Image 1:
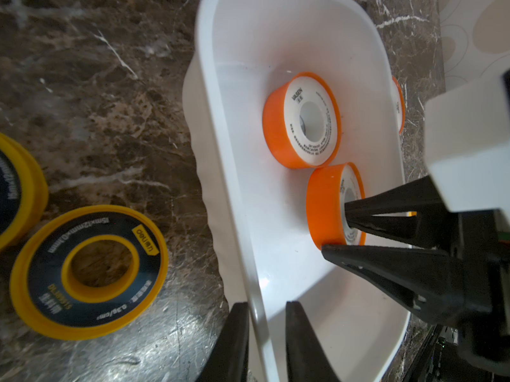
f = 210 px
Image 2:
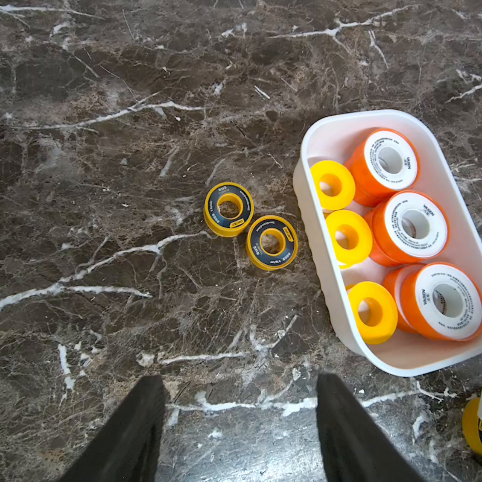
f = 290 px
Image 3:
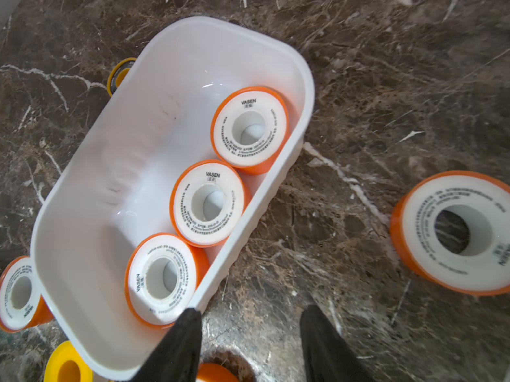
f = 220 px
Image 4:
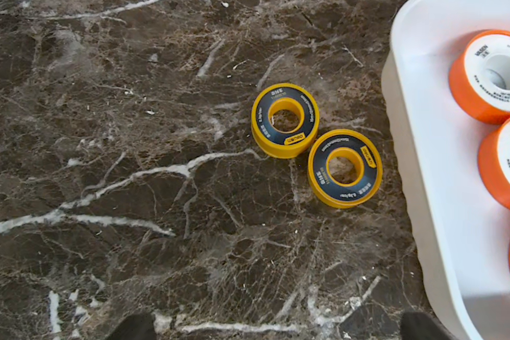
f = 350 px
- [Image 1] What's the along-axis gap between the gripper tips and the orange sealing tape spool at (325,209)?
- 2.8 inches
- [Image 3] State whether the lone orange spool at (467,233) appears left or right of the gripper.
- right
